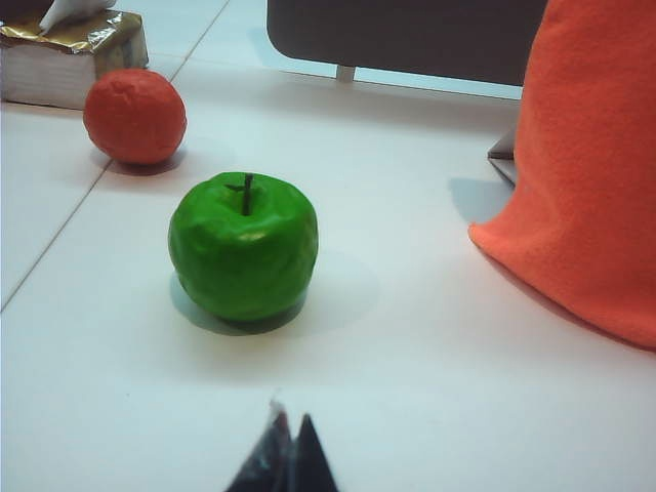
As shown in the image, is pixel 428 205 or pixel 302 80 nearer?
pixel 428 205

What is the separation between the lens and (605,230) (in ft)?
0.92

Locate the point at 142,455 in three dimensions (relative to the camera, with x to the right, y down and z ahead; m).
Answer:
(-0.084, 0.090, 0.203)

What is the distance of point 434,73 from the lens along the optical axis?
59.5 cm

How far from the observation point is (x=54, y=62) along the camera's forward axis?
16.54 inches

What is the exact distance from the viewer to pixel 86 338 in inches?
9.69

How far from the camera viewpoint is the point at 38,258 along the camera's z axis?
0.29m

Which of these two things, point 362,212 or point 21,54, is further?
point 21,54

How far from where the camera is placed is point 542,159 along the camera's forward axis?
0.954 feet

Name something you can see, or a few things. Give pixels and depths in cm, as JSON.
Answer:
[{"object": "apple", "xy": [243, 249], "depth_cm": 22.3}, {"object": "round fruit", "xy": [134, 116], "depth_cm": 34.1}]

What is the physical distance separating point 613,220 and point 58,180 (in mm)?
384

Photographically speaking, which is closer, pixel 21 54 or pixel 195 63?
pixel 21 54

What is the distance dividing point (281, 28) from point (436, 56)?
19.3 cm

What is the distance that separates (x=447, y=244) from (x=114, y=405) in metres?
0.24

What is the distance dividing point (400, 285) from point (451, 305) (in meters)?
0.04

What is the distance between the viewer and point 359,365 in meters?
0.25

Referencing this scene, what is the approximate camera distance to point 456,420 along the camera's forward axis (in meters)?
0.23

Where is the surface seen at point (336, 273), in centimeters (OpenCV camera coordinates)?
(0.0, 1.7, 31.1)
